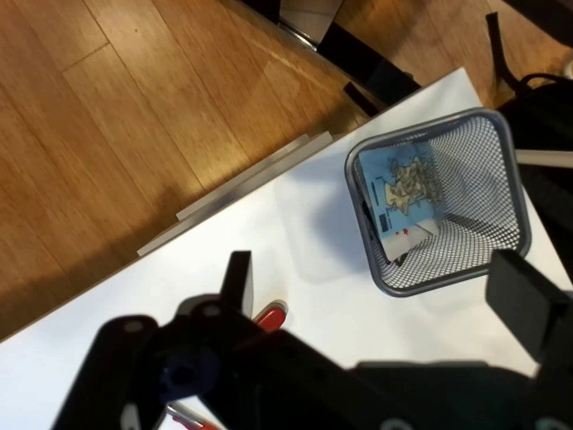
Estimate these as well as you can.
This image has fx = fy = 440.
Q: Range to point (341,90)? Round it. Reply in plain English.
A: Seen from the camera, point (341,90) lies at a depth of 109 cm.
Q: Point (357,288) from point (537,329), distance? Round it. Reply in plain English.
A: The 3D distance between point (357,288) and point (537,329) comes to 25 cm.
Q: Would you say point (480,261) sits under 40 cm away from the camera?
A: Yes.
